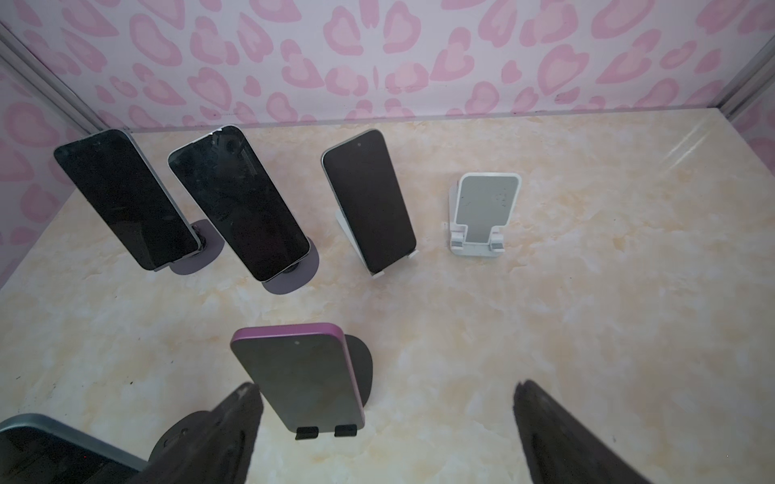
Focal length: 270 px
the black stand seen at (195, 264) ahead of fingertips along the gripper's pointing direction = 10.6 in
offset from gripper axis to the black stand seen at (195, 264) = Left by 10.8 in, down by 4.4 in
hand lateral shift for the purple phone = Left by 2.4 in
